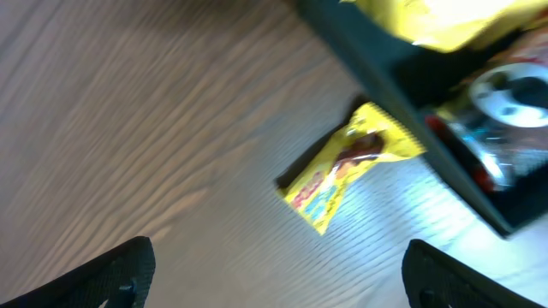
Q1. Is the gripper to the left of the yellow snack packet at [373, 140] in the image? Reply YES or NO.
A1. YES.

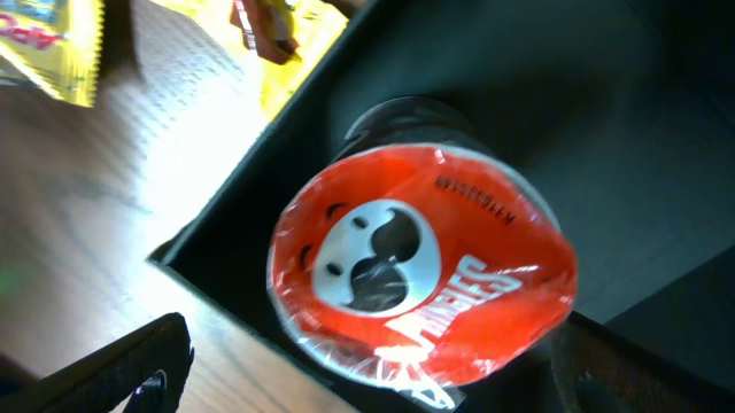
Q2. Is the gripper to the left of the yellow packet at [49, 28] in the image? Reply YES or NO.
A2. NO.

